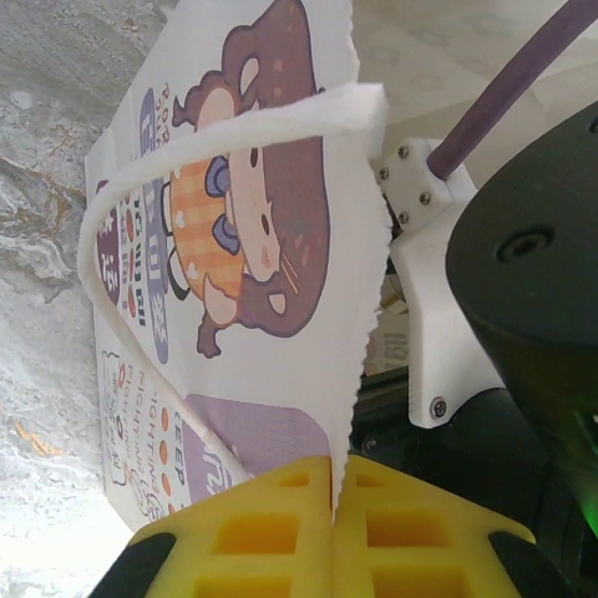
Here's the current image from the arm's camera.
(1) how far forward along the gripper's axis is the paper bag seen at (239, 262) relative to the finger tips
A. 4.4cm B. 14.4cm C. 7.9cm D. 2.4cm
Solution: A. 4.4cm
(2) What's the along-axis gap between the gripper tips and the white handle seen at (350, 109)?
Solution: 1.1cm
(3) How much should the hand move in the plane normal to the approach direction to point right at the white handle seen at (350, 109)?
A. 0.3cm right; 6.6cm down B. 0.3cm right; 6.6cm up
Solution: B. 0.3cm right; 6.6cm up
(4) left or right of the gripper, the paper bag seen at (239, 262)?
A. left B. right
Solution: A. left
